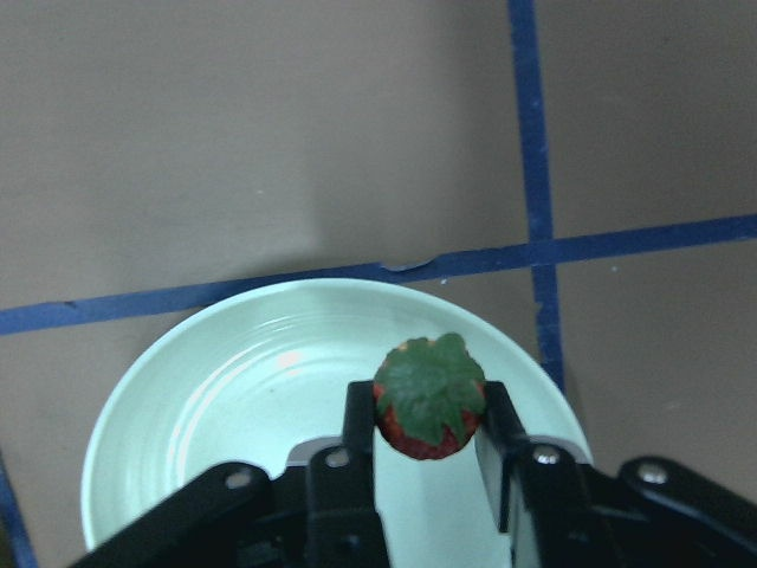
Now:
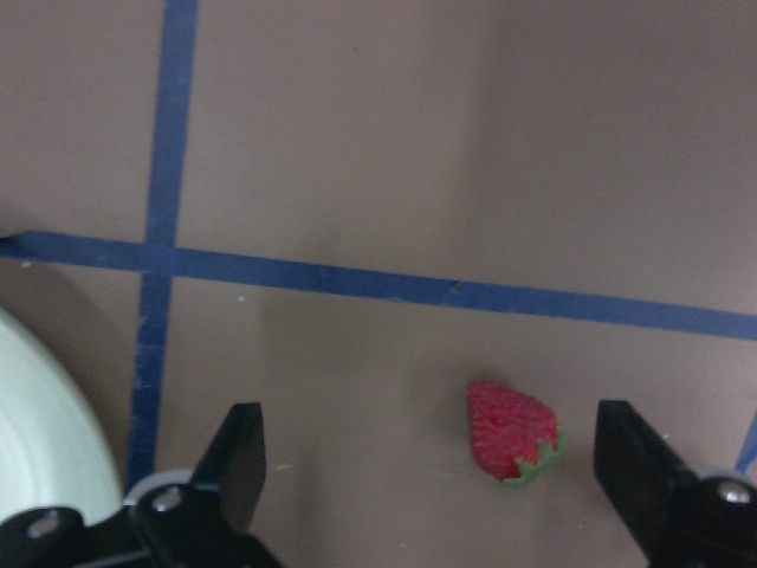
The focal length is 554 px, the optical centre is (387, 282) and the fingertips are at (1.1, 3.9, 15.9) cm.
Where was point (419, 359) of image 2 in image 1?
out of view
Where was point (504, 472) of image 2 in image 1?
out of view
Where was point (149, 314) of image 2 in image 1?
[543, 299]
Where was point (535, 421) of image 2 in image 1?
out of view
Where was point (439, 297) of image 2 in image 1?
out of view
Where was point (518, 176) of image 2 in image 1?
out of view
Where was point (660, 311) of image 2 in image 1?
out of view
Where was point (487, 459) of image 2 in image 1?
out of view
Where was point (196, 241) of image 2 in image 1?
[570, 230]
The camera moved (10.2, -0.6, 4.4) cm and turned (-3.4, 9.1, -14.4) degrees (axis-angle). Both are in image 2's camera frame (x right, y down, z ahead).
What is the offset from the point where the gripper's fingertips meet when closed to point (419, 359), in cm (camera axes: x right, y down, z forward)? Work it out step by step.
Same point in image 1: out of view, so can't triangulate
Estimated depth: about 19.8 cm
Right of the camera = (x - centre x) * depth / focal length = (419 - 387) * 19.8 / 554 = 1.1 cm
Down from the camera = (y - centre y) * depth / focal length = (359 - 282) * 19.8 / 554 = 2.8 cm
Offset = (right, down, depth) - fingertips = (1.1, 2.8, 19.8) - (1.1, 3.9, 15.9) = (0.0, -1.1, 3.9) cm
Would the fingertips close on that exact spot? no
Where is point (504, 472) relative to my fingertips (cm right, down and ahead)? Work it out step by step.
Same point in image 1: out of view, so can't triangulate
Estimated depth: about 18.6 cm
Right of the camera = (x - centre x) * depth / focal length = (504 - 387) * 18.6 / 554 = 3.9 cm
Down from the camera = (y - centre y) * depth / focal length = (472 - 282) * 18.6 / 554 = 6.4 cm
Offset = (right, down, depth) - fingertips = (3.9, 6.4, 18.6) - (1.1, 3.9, 15.9) = (2.8, 2.5, 2.7) cm
Would the fingertips close on that exact spot? no
